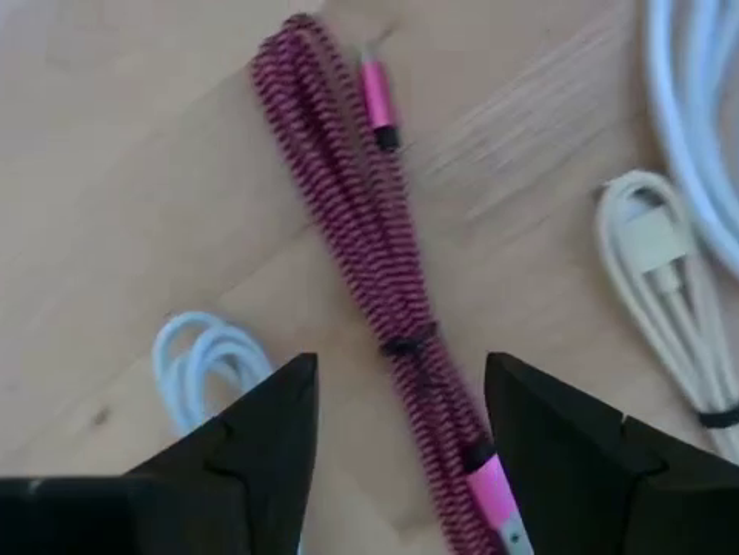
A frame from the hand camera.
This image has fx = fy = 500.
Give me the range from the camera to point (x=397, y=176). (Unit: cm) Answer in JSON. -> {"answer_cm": 12.8}
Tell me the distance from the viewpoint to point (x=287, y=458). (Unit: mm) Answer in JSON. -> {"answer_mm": 76}
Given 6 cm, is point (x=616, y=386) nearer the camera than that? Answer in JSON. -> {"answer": false}
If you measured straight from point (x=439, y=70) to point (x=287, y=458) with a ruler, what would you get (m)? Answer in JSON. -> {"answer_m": 0.105}
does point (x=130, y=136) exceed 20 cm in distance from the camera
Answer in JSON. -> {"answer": false}
